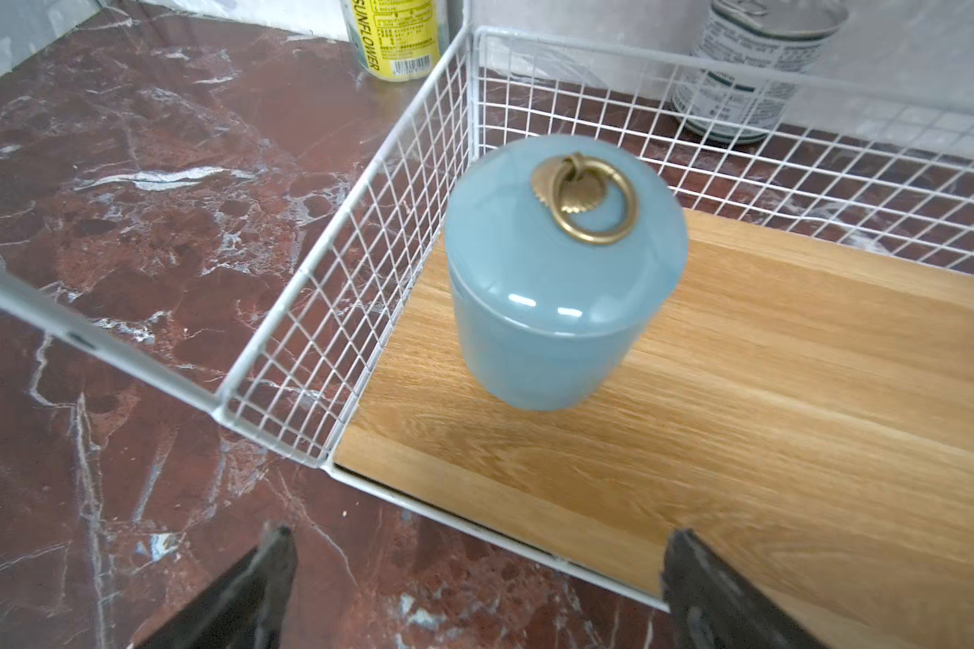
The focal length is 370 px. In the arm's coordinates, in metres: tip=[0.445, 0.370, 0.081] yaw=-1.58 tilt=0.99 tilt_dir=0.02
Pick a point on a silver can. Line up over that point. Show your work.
Silver can: pixel (759, 33)
Spot straight below the gripper: (487, 551)
Offset right in the picture ≈ 0.160 m
Offset up in the picture ≈ 0.246 m
Picture right, in the arm's axes = (cos(yaw), sin(yaw)) = (cos(-1.58), sin(-1.58)) = (-0.009, -1.000)
Picture up, in the arm's axes = (-sin(yaw), cos(yaw)) = (1.000, -0.009)
Move = offset right * picture right + offset up * picture up = 0.160 * (-0.009, -1.000) + 0.246 * (1.000, -0.009) = (0.245, -0.162) m
Goal = tip + move = (0.445, 0.370) + (0.245, -0.162) = (0.690, 0.208) m
Distance to move = sqrt(0.245^2 + (-0.162)^2) = 0.294 m
Already lined up (within 0.02 m)? 0.294 >= 0.02, so no
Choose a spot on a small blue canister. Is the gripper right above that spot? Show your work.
Small blue canister: pixel (565, 223)
Spot straight below the gripper: (487, 551)
Offset right in the picture ≈ 0.022 m
Offset up in the picture ≈ 0.069 m
Picture right, in the arm's axes = (cos(yaw), sin(yaw)) = (cos(-1.58), sin(-1.58)) = (-0.009, -1.000)
Picture up, in the arm's axes = (-sin(yaw), cos(yaw)) = (1.000, -0.009)
Move = offset right * picture right + offset up * picture up = 0.022 * (-0.009, -1.000) + 0.069 * (1.000, -0.009) = (0.069, -0.023) m
Goal = tip + move = (0.445, 0.370) + (0.069, -0.023) = (0.514, 0.347) m
Distance to move = sqrt(0.069^2 + (-0.023)^2) = 0.073 m
Lined up (within 0.02 m)? 0.073 >= 0.02, so no
